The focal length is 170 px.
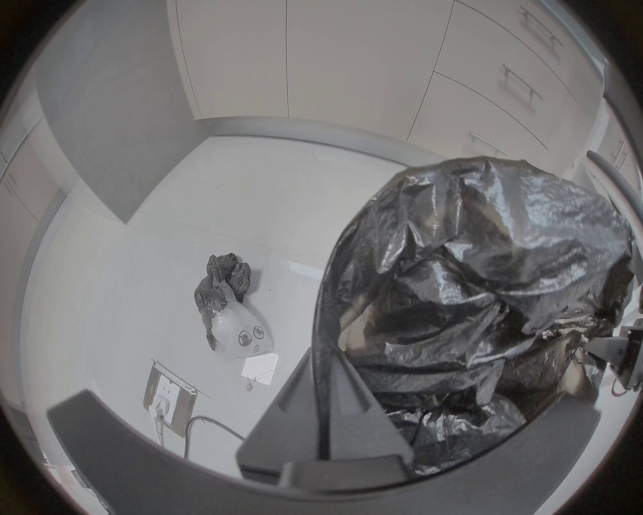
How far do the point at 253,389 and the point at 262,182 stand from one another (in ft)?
1.625

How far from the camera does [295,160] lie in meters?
0.517

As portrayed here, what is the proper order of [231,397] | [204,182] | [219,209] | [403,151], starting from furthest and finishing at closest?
[403,151] → [204,182] → [219,209] → [231,397]

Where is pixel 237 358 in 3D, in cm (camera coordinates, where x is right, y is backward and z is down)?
(-14.7, -26.0, 17.8)

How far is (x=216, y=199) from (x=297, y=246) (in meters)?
0.283

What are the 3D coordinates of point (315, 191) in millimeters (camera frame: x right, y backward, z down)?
(-16, -452, -178)

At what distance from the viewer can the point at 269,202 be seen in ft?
1.394

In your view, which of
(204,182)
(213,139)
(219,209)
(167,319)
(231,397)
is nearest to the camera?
(231,397)

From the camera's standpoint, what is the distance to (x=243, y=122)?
1.762 feet

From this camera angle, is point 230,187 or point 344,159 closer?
point 230,187

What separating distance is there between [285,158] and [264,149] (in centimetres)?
10.9

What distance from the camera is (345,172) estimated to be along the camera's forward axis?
50.4cm

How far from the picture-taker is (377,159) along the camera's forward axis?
0.556 metres

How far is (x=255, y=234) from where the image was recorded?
0.378 metres

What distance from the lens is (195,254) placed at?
344mm

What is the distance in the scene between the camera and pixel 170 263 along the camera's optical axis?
329 millimetres

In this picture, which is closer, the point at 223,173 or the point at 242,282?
the point at 242,282

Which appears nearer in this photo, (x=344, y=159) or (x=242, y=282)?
(x=242, y=282)

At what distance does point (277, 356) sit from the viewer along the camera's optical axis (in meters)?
0.270

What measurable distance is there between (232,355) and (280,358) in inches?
3.36

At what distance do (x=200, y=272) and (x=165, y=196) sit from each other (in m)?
0.351

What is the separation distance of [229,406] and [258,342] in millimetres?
141

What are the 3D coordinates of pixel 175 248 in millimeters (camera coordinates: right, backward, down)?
(-357, -346, -21)
